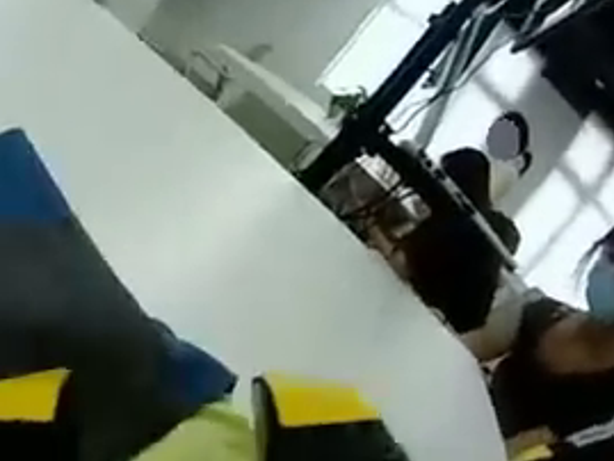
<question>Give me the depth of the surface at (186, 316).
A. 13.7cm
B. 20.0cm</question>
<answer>B.</answer>
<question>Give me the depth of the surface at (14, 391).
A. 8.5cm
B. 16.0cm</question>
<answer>A.</answer>
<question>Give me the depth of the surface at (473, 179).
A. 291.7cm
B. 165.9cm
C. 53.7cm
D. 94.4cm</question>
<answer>B.</answer>
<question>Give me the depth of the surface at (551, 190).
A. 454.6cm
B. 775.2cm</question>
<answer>A.</answer>
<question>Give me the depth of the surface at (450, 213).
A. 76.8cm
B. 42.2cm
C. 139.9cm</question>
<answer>A.</answer>
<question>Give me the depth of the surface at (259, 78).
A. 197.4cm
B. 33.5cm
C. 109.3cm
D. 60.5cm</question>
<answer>A.</answer>
